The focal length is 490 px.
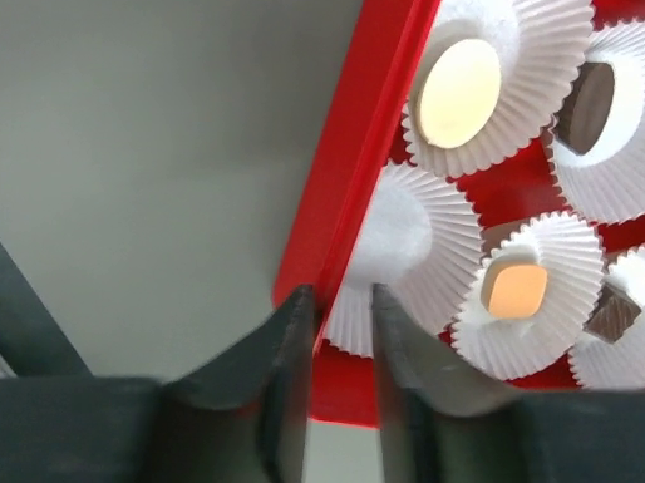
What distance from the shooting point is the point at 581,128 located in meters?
0.18

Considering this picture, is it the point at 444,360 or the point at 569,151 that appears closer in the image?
the point at 444,360

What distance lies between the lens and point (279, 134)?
0.613 feet

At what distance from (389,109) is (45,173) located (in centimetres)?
12.8

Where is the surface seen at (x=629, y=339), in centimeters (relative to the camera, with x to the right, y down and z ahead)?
(15.5, 4.9, 24.1)

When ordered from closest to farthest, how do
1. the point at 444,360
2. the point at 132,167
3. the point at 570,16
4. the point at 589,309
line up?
the point at 444,360 < the point at 570,16 < the point at 132,167 < the point at 589,309

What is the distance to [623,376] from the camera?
234 millimetres

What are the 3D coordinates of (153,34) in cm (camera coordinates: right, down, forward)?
(-5.7, -7.0, 16.6)

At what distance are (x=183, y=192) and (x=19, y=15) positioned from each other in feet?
0.25

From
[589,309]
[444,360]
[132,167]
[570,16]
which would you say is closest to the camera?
[444,360]

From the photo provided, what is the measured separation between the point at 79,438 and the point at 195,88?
16.0 centimetres

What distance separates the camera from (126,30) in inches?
6.47

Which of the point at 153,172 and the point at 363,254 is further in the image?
the point at 363,254

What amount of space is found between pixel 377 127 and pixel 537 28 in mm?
80

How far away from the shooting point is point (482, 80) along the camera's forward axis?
17.0cm

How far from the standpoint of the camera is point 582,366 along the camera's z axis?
22.5 cm

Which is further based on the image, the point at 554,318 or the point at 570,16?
the point at 554,318

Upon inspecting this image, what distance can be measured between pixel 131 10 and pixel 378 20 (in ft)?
0.27

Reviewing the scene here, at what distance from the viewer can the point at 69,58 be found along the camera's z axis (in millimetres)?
165

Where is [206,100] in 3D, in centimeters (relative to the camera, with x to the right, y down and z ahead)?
(-4.2, -5.1, 17.8)

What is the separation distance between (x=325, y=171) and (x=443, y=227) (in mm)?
55

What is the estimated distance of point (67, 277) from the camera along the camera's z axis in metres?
0.19

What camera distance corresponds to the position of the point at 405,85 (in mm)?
124
